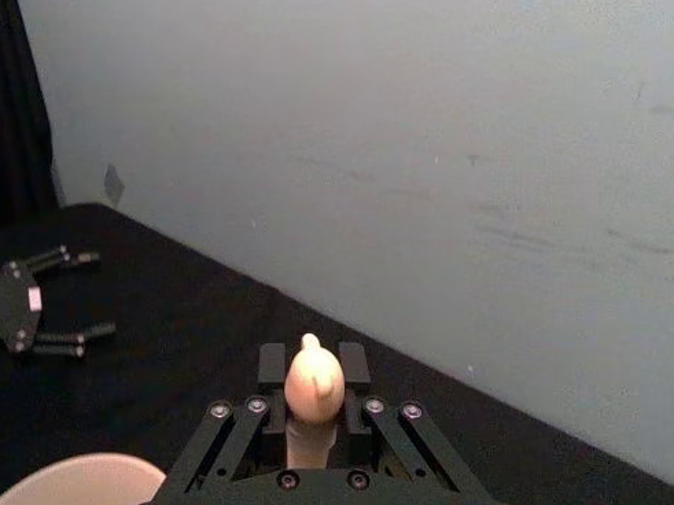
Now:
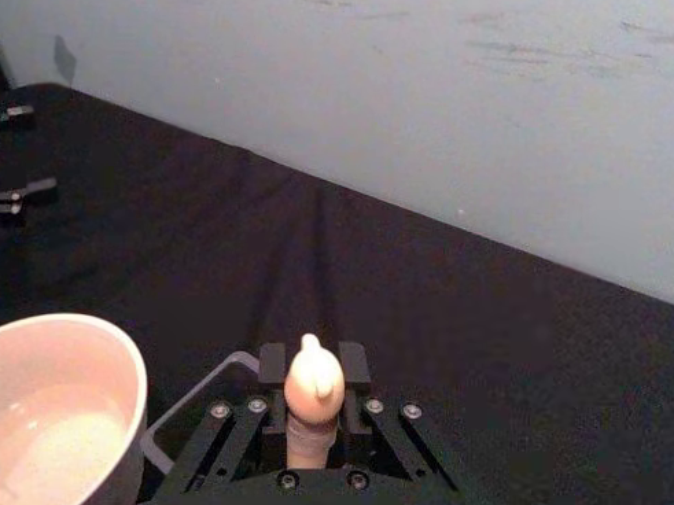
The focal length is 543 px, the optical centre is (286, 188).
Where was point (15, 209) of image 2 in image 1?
[80, 351]
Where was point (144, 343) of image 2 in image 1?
hidden
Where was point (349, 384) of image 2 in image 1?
on the gripper
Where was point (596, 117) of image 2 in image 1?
[589, 303]
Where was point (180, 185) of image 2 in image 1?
[213, 321]
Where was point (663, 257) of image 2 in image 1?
[659, 436]
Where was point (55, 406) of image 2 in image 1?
out of view
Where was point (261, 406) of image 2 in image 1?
on the gripper
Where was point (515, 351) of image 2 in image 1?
out of view
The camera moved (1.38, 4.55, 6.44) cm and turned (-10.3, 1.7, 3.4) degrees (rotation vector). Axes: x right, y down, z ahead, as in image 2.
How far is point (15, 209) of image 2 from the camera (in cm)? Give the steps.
In image 1: (80, 351)
Lens distortion: small
With the camera's turn undone = (80, 351) rotated by (10.3, -1.7, -3.4) degrees = (77, 262)
Shift in x = 77 − 15 = 62 px
Pixels from centre = 77 − 286 = -209 px
Depth = (focal length × move right − pixels from centre × move ahead) ÷ shift = (543 × 1.38 − (-209) × 6.44) ÷ 62 = (749.34 − (-1345.96)) ÷ 62 = 2095.3 ÷ 62 = 33.8 cm
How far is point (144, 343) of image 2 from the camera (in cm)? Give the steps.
In image 1: hidden, so can't triangulate
Estimated depth ≈ 38.5 cm
